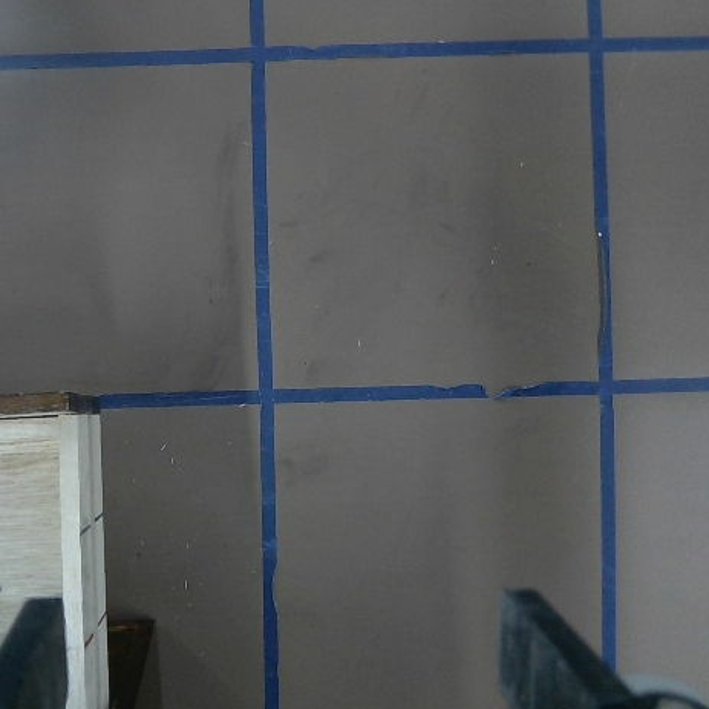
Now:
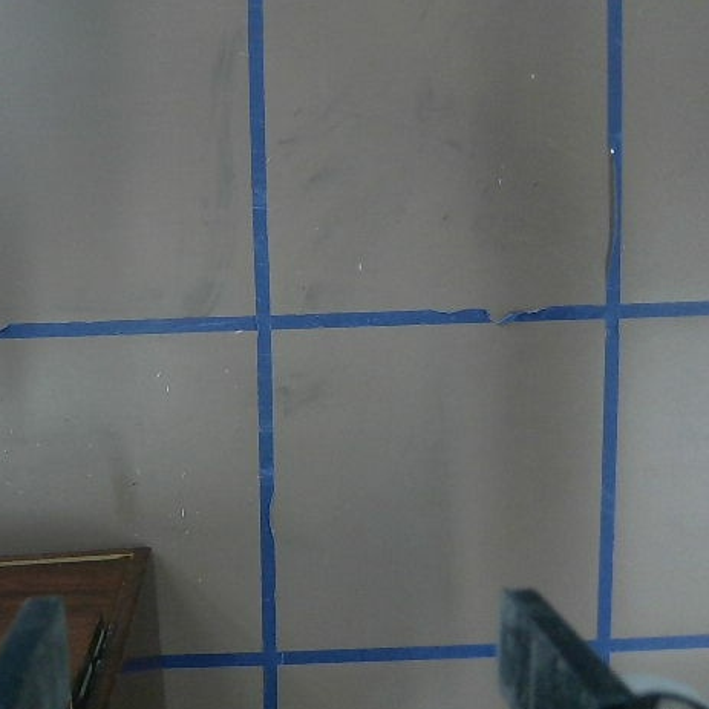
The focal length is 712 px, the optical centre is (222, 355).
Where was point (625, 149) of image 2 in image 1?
[612, 232]
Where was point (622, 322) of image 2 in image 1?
[615, 398]
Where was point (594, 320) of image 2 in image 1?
[589, 396]
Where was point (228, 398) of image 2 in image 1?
[232, 471]
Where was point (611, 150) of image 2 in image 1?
[599, 234]
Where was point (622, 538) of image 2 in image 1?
[624, 613]
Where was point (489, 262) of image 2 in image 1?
[484, 339]
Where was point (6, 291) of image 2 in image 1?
[18, 365]
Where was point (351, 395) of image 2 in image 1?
[352, 468]
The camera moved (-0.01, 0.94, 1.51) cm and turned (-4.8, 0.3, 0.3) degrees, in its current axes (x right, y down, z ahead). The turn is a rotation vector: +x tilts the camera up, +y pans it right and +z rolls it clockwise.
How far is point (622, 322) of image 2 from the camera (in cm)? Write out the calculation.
Same point in image 1: (615, 398)
Lens distortion: small
With the camera's turn undone = (615, 398) rotated by (4.8, -0.3, -0.3) degrees = (610, 336)
Disparity in y = 336 - 322 = 14 px
Pixels from centre = 336 - 355 = -19 px
Depth = (focal length * move down - pixels from centre * move ahead) / disparity = (712 * 0.94 - (-19) * 1.51) / 14 = (669.28 - (-28.69)) / 14 = 697.97 / 14 = 49.9 cm
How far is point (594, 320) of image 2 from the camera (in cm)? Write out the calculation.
Same point in image 1: (589, 396)
Lens distortion: small
With the camera's turn undone = (589, 396) rotated by (4.8, -0.3, -0.3) degrees = (584, 334)
Disparity in y = 334 - 320 = 14 px
Pixels from centre = 334 - 355 = -21 px
Depth = (focal length * move down - pixels from centre * move ahead) / disparity = (712 * 0.94 - (-21) * 1.51) / 14 = (669.28 - (-31.71)) / 14 = 700.99 / 14 = 50.1 cm
